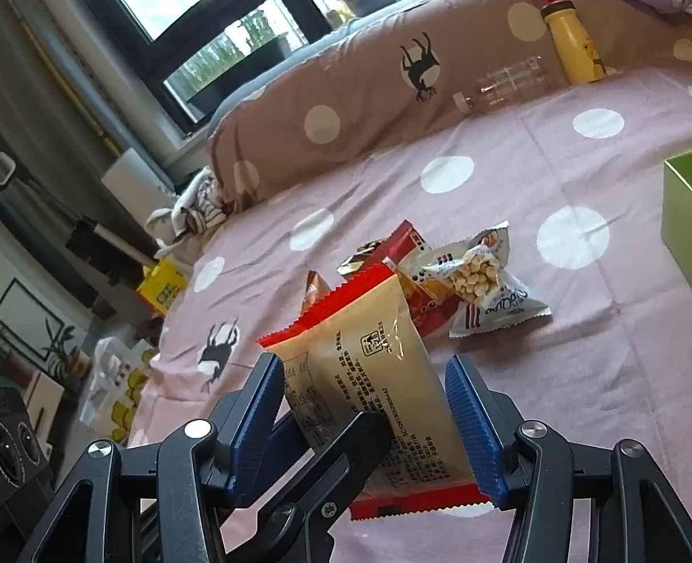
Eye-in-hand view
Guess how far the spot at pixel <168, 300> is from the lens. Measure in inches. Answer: about 36.0 in
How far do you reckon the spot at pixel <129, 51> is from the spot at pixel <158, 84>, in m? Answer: about 0.199 m
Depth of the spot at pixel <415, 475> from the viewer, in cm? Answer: about 11.3 cm
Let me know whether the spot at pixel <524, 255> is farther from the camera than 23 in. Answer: no
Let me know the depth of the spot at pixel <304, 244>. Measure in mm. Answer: about 454 mm
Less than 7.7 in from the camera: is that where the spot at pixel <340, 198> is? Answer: no
